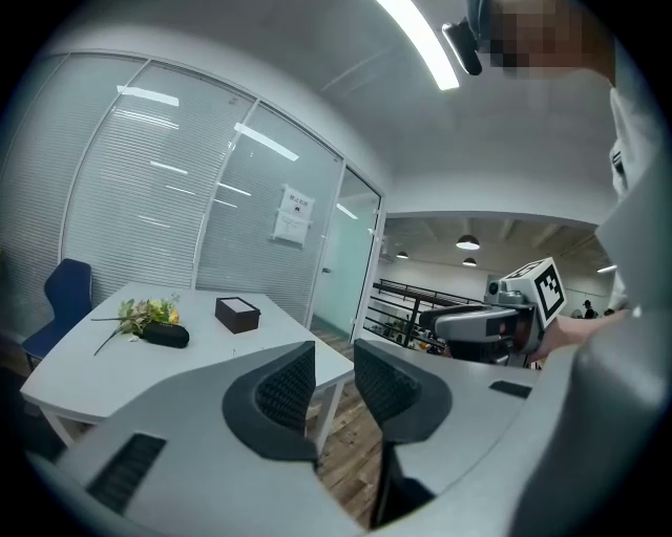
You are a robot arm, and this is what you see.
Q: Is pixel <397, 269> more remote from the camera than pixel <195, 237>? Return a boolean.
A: true
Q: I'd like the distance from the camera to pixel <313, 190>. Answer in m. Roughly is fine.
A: approx. 1.5m
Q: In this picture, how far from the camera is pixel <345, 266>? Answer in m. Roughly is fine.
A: approx. 2.3m
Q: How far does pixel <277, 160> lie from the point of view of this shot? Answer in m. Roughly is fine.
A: approx. 1.2m
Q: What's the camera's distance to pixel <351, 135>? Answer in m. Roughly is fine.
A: approx. 1.7m
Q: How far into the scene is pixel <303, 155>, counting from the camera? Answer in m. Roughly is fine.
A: approx. 1.4m
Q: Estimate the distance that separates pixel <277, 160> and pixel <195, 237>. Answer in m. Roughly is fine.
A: approx. 0.9m
